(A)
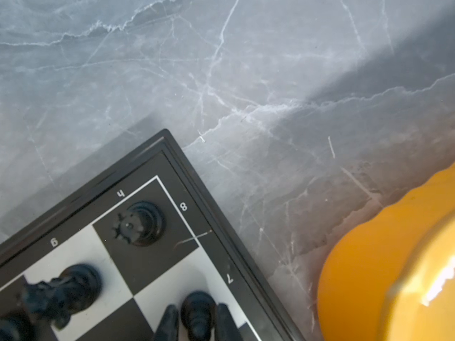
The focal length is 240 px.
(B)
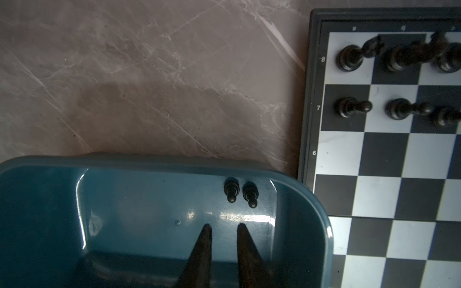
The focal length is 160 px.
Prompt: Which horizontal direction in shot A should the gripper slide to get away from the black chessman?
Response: right

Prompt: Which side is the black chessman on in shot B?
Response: right

